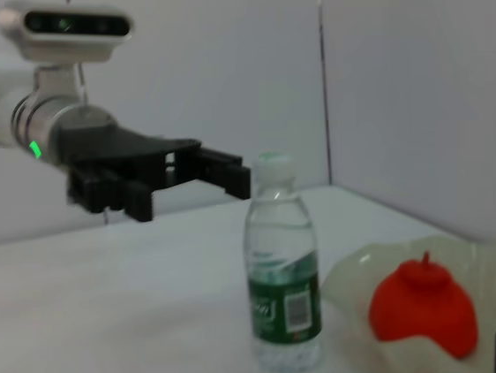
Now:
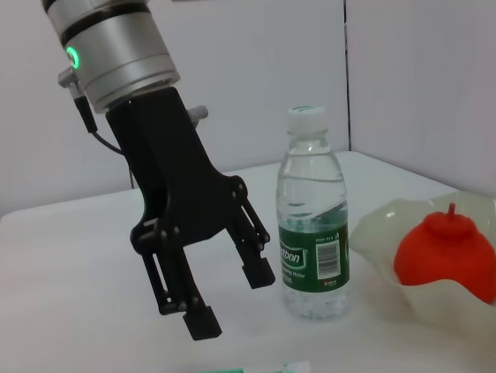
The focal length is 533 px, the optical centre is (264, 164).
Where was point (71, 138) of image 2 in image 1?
[41, 173]
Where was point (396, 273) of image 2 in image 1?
[370, 325]
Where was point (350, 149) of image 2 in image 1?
[330, 183]
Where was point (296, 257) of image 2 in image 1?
[265, 309]
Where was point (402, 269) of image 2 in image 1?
[376, 321]
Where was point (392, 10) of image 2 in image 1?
[370, 46]
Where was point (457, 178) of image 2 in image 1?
[437, 216]
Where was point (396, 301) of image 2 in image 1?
[370, 354]
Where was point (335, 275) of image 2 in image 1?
[306, 327]
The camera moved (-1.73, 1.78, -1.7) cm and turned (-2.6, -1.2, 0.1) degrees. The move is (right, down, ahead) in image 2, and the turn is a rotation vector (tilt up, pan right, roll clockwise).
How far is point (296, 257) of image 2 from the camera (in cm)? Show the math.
In image 1: (265, 309)
Lens distortion: small
Corrected for the turn = (265, 309) rotated by (2.6, 1.2, -0.1) degrees = (276, 283)
Shift in y = 283 − 257 = 26 px
Pixels from centre = 283 − 164 = 119 px
Depth = (focal length × move down − pixels from centre × move ahead) ÷ shift = (533 × 1.78 − 119 × (-1.7)) ÷ 26 = (948.74 − (-202.3)) ÷ 26 = 1151.04 ÷ 26 = 44.3 cm
